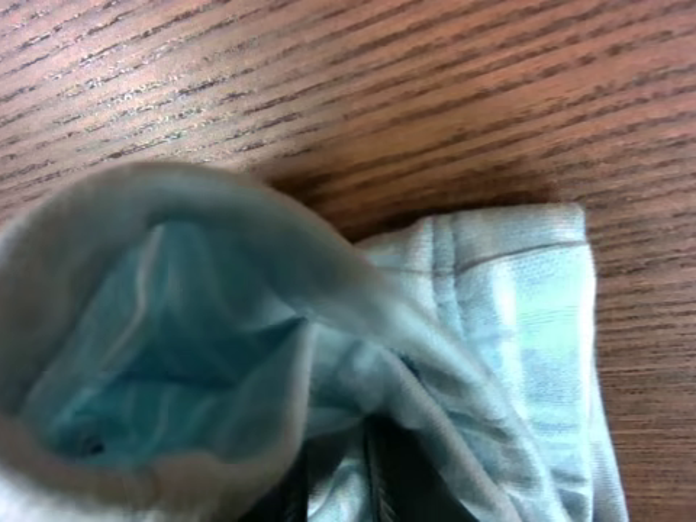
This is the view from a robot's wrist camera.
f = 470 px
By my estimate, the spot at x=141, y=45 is 7.6 cm from the camera.
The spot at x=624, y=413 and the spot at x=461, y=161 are 5.4 cm apart.
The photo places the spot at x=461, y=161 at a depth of 7.2 cm.
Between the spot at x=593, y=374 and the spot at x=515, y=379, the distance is 1.4 cm.
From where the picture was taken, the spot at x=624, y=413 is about 8.3 cm away.
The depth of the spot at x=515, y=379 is 8.0 cm.
